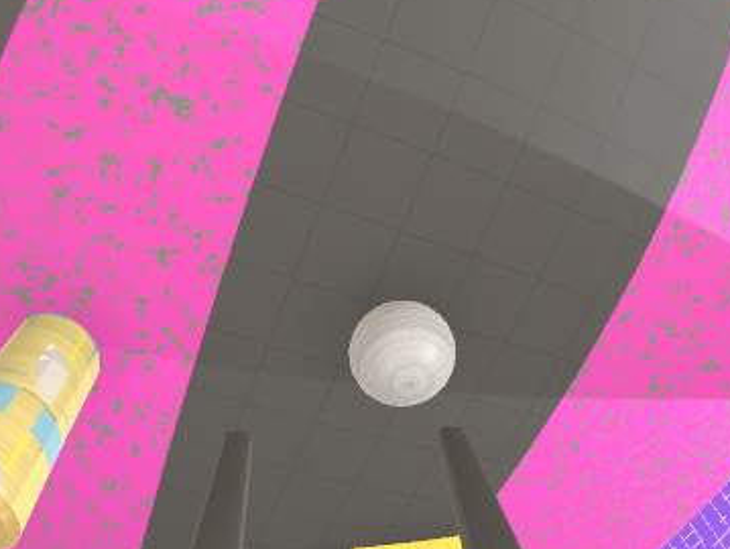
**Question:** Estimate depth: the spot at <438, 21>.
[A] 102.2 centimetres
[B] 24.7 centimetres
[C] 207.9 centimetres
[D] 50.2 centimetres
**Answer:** [B]

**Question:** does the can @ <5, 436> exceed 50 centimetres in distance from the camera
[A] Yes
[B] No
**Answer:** [B]

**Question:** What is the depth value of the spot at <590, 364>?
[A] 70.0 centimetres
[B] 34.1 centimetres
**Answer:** [B]

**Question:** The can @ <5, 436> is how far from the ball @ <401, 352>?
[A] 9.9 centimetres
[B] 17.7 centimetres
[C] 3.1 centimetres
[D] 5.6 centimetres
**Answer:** [B]

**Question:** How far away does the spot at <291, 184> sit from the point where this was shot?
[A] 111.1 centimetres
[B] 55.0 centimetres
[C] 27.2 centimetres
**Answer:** [C]

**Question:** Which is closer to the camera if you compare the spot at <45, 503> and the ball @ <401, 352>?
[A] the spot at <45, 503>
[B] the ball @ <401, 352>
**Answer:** [B]

